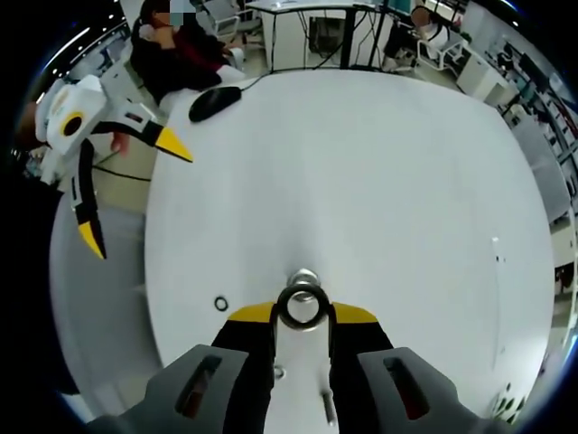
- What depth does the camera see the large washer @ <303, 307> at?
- 19.8 cm
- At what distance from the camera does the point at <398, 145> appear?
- 26.0 cm
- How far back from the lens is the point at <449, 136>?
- 27.2 cm
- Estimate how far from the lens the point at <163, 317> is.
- 19.3 cm
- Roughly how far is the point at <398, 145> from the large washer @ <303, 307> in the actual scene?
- 27.6 cm
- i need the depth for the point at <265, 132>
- 27.1 cm
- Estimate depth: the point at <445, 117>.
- 29.0 cm
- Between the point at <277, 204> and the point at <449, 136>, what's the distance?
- 37.4 cm
